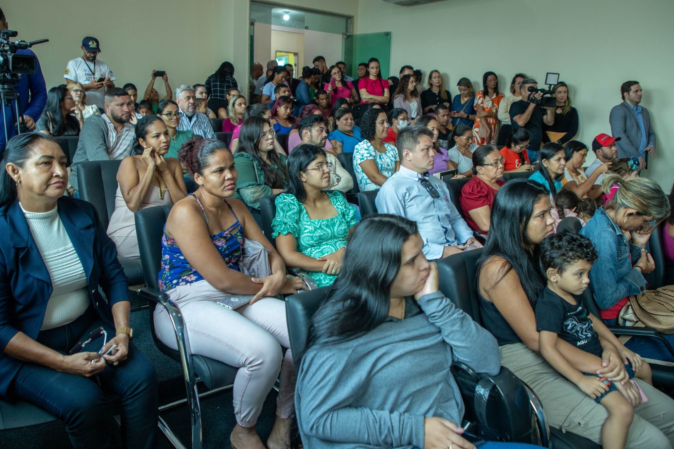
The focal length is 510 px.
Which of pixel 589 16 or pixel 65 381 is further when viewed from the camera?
pixel 589 16

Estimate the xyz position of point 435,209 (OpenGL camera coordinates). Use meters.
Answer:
(0.54, 0.08, -2.82)

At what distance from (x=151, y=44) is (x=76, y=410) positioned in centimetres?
725

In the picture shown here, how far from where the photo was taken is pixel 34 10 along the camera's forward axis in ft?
21.4

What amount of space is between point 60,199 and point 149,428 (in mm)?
825

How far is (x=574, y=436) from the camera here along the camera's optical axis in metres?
1.53

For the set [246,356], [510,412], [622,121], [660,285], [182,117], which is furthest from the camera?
[622,121]

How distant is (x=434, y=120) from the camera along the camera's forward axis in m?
4.68

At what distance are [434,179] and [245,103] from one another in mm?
3144

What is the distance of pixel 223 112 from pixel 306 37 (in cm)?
417

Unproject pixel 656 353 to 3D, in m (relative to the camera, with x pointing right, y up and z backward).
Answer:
(1.23, -0.50, -2.02)

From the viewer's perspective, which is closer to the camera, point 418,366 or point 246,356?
point 418,366

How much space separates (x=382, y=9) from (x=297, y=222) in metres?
7.77

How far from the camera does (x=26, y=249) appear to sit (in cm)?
153

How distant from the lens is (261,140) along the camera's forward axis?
3.30 m

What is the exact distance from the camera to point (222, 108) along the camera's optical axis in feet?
21.7

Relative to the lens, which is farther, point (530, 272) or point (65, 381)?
point (530, 272)

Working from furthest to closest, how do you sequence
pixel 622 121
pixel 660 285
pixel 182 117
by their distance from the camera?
1. pixel 622 121
2. pixel 182 117
3. pixel 660 285

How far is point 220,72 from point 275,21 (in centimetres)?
252

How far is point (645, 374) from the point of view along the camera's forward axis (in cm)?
186

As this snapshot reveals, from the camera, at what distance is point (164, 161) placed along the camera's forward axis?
112 inches

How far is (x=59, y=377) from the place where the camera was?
1.48 meters

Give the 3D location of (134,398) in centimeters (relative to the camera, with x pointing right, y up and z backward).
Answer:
(-63, -54, -158)
